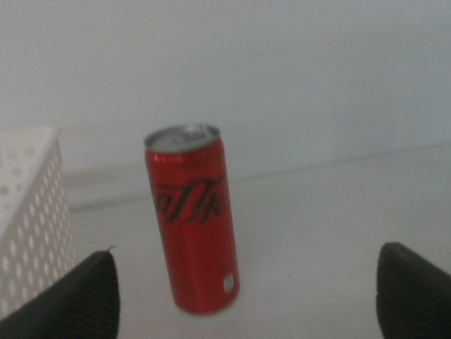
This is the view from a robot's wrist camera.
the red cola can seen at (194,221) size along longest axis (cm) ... 15.3
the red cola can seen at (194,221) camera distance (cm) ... 30.0
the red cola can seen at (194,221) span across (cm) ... 5.5
